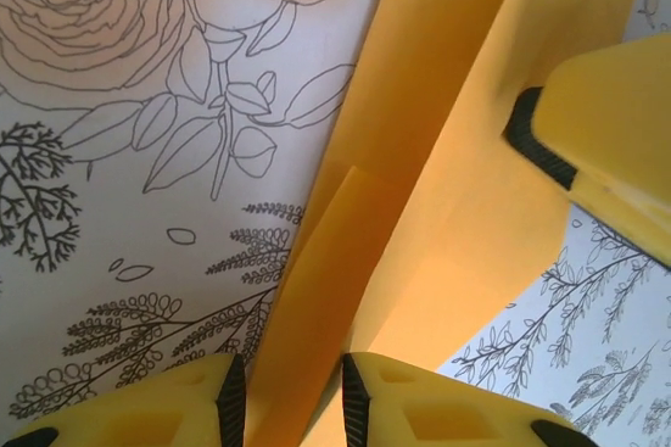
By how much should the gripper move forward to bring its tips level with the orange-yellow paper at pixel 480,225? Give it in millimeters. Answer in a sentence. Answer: Looking down the gripper's axis, the fingertips are behind the orange-yellow paper at pixel 480,225 by 41 mm.
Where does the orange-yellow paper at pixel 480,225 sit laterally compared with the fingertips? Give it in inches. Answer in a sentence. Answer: The side offset from the fingertips to the orange-yellow paper at pixel 480,225 works out to 2.0 in right.
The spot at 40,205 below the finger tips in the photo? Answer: No.
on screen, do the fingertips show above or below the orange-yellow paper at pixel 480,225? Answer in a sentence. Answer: The fingertips appear below the orange-yellow paper at pixel 480,225 in the image.
